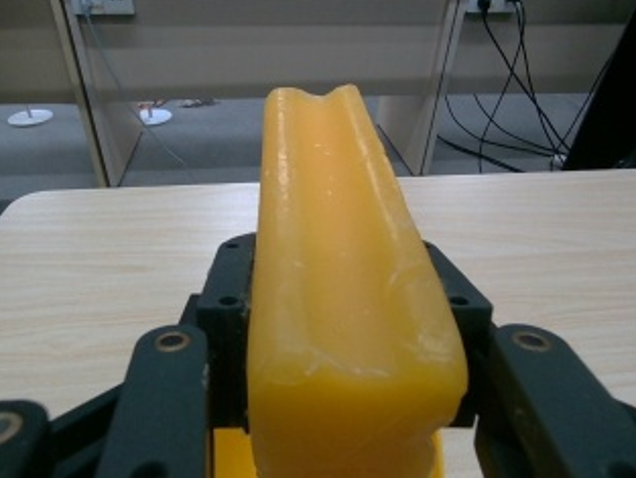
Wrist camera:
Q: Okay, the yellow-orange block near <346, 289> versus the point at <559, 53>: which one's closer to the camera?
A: The yellow-orange block near <346, 289>
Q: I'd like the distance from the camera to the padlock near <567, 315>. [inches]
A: Not found
